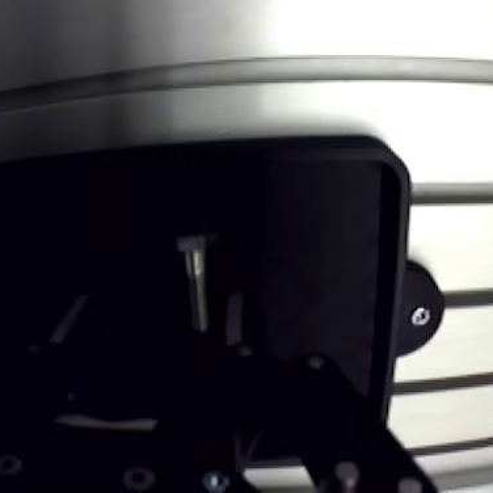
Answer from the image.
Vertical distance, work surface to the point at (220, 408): 10.7 cm
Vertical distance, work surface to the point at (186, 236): 1.6 cm
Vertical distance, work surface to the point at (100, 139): 0.0 cm
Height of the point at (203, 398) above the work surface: 10.4 cm
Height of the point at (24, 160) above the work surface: 0.0 cm
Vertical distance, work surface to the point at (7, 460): 13.1 cm
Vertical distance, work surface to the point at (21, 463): 13.1 cm
